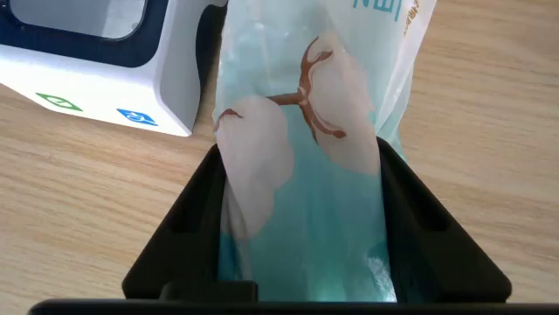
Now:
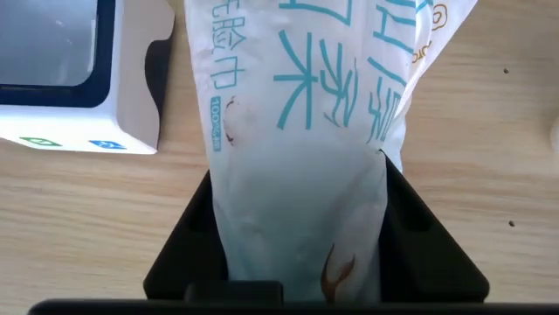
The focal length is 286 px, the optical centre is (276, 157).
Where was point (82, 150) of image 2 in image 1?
[104, 119]
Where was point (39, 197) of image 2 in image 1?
[46, 167]
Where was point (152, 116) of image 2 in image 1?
[194, 92]
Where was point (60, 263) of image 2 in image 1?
[58, 248]
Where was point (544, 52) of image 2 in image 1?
out of view
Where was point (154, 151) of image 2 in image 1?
[188, 133]
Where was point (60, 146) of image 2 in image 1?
[80, 111]
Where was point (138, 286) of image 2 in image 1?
hidden
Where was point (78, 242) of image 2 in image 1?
[82, 226]
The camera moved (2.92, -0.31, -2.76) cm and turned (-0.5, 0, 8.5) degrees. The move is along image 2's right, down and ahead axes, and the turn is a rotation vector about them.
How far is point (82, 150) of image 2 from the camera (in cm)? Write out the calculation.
Same point in image 1: (104, 119)
Lens distortion: small
Corrected for the turn = (104, 119) rotated by (0.5, 0, -8.5) degrees = (100, 142)
Disparity in x = 100 − 82 = 18 px
Pixels from centre = 100 − 276 = -176 px
Depth = (focal length × move right − pixels from centre × move ahead) ÷ disparity = (286 × 2.92 − (-176) × (-2.76)) ÷ 18 = (835.12 − 485.76) ÷ 18 = 349.36 ÷ 18 = 19.4 cm
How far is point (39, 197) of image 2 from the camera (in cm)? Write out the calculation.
Same point in image 1: (46, 167)
Lens distortion: small
Corrected for the turn = (46, 167) rotated by (0.5, 0, -8.5) degrees = (50, 198)
Disparity in x = 50 − 39 = 11 px
Pixels from centre = 50 − 276 = -226 px
Depth = (focal length × move right − pixels from centre × move ahead) ÷ disparity = (286 × 2.92 − (-226) × (-2.76)) ÷ 11 = (835.12 − 623.76) ÷ 11 = 211.36 ÷ 11 = 19.2 cm
